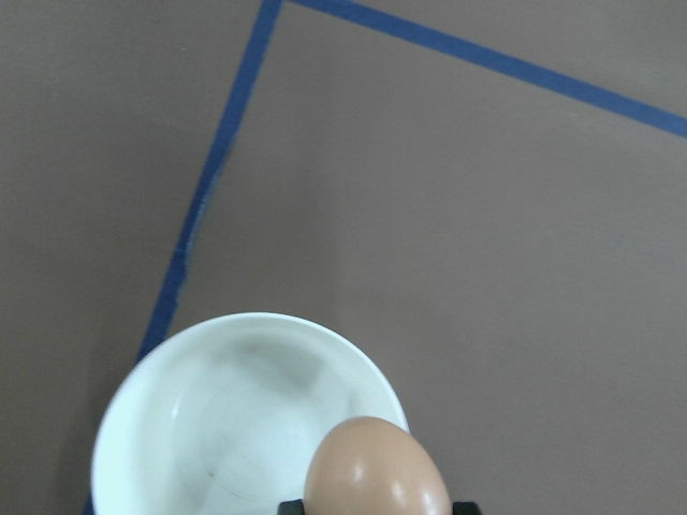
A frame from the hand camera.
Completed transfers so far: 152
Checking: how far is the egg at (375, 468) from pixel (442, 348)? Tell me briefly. Roughly 10.3 centimeters in a straight line.
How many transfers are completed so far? 152 transfers
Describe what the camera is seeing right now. A wrist camera view looking down at a brown egg at the bottom edge, in front of a round white dish on a grey surface marked with blue tape.
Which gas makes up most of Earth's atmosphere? Nitrogen
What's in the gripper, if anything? A brown egg
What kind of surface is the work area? It's a plain grey-brown surface with blue lines on it.
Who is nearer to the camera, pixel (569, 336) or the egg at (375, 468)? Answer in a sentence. The egg at (375, 468) is closer to the camera.
